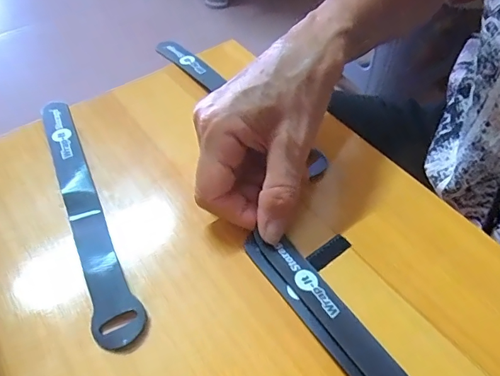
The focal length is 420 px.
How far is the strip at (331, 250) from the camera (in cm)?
24.7
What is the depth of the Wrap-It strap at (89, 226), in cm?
26.0
